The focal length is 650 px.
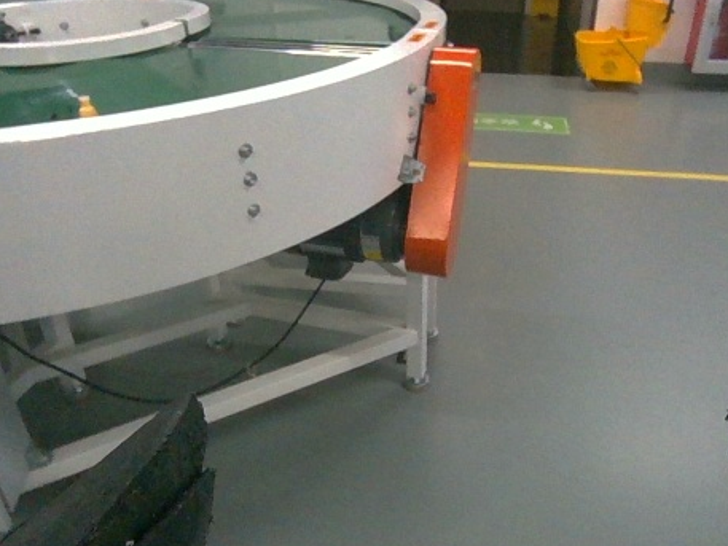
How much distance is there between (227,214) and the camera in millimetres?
916

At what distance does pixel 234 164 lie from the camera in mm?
894

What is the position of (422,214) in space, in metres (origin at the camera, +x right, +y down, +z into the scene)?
(0.112, -0.110, 1.203)

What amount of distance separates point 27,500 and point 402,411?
2.649 ft

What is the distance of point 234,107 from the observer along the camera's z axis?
87.0 cm

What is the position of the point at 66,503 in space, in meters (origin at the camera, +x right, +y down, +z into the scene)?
(-0.036, 0.028, 0.081)

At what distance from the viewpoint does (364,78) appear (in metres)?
1.018

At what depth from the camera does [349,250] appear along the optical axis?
1288mm

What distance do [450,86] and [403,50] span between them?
110mm

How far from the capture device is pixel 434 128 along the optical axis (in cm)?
119.8

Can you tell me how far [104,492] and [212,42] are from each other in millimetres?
1484

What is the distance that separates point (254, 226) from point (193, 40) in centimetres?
71.6

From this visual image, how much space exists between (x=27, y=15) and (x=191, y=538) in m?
1.987

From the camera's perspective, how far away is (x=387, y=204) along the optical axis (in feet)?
4.046

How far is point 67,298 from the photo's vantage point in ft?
2.834

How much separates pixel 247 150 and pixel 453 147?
0.439m

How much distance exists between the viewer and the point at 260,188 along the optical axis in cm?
93.1

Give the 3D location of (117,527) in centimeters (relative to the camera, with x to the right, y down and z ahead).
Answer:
(-2.9, 3.0, 7.7)
